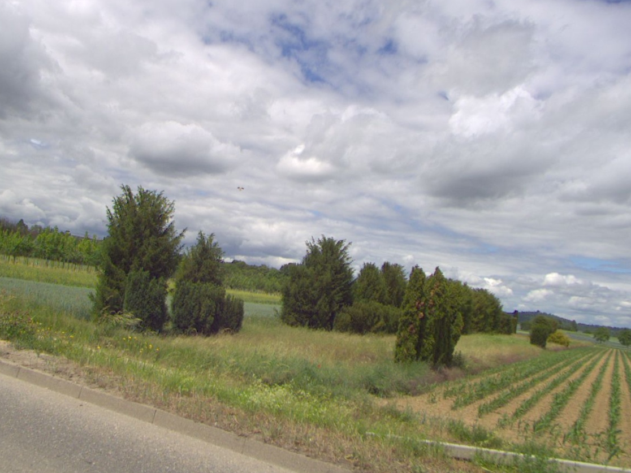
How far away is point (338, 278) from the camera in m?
34.9

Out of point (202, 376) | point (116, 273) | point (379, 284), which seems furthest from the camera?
point (379, 284)

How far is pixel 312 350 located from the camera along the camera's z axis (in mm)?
20344

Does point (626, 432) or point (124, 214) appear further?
point (124, 214)

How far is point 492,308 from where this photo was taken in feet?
243

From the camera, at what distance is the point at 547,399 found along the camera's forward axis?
22.3 metres

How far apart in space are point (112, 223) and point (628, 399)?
2369 centimetres

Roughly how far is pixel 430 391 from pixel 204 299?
28.2 ft

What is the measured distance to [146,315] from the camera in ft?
58.6

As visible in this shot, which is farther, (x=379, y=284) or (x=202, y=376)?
(x=379, y=284)

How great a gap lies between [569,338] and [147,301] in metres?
75.7

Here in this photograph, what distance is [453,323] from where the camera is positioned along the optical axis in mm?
27321

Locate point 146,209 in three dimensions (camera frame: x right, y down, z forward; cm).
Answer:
(-629, -97, 2018)

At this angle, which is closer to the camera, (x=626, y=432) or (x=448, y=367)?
(x=626, y=432)

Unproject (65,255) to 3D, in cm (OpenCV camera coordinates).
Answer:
(-3531, 239, 7500)

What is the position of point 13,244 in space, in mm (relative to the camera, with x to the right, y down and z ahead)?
(-39489, 772, 68379)

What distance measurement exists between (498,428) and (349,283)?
23.1m

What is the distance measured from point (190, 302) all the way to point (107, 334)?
4.29 m

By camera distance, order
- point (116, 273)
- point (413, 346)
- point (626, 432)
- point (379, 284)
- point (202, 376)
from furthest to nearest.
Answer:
1. point (379, 284)
2. point (413, 346)
3. point (116, 273)
4. point (626, 432)
5. point (202, 376)

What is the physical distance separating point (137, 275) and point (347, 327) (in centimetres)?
1715

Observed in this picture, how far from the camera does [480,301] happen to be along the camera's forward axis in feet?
239

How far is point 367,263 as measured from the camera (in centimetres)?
4187

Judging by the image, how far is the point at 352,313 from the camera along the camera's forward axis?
34.0 meters
